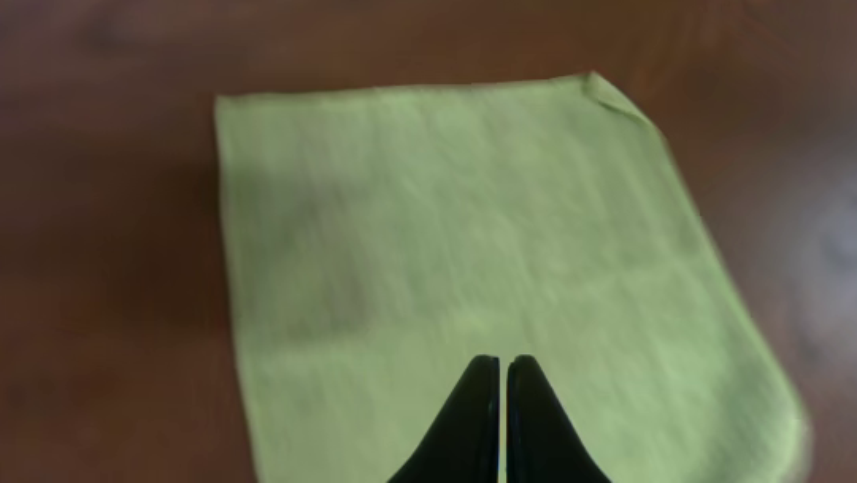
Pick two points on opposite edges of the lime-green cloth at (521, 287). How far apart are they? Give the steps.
Real span ≈ 31.3 cm
Edge pixels: (234, 305), (725, 276)
Apparent span = √((725 − 234)² + (305 − 276)²) = 492 px
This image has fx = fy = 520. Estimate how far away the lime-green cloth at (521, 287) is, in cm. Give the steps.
Distance from the camera = focal length × real span / apparent span = 520 × 31.3 / 492 = 33.1 cm
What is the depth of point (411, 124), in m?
0.345
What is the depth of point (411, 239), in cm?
30.7
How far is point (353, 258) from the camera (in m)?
0.292
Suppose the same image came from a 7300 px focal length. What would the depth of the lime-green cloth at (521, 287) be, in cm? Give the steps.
Distance from the camera = focal length × real span / apparent span = 7300 × 31.3 / 492 = 464.4 cm
